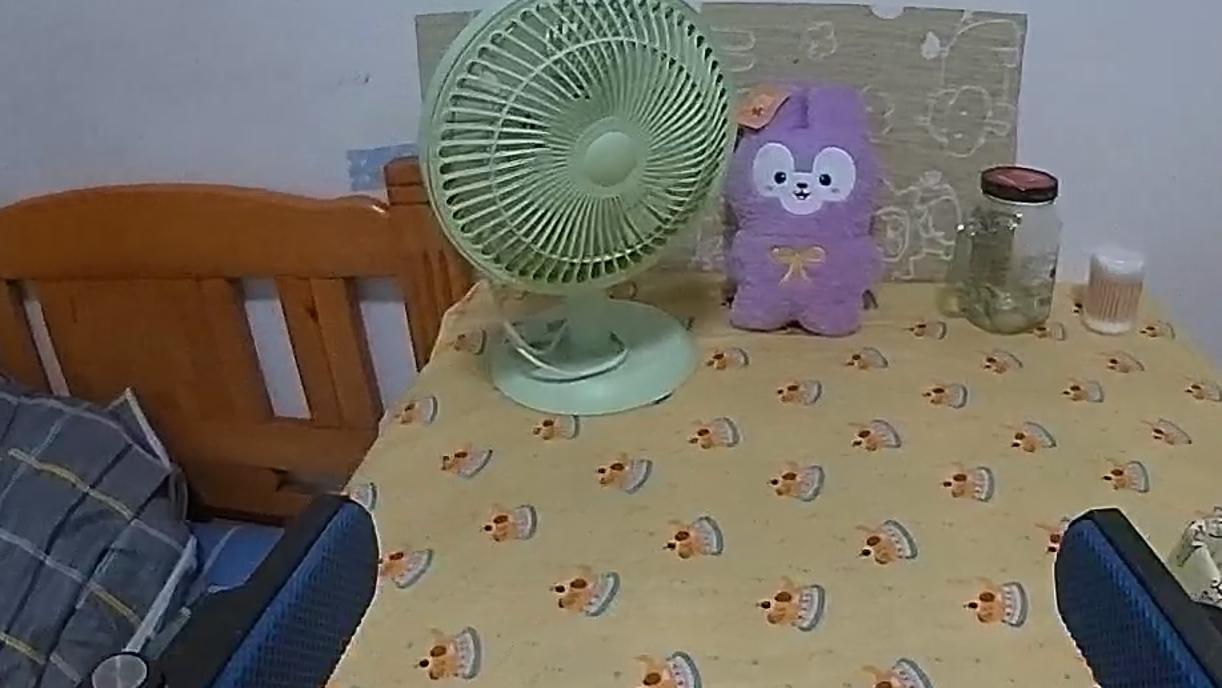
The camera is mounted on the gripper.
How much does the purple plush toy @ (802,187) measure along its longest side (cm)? 22 cm
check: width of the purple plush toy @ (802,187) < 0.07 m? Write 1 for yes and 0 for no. 0
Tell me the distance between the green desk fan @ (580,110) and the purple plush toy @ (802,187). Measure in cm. 27 cm
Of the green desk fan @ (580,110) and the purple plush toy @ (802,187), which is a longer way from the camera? The purple plush toy
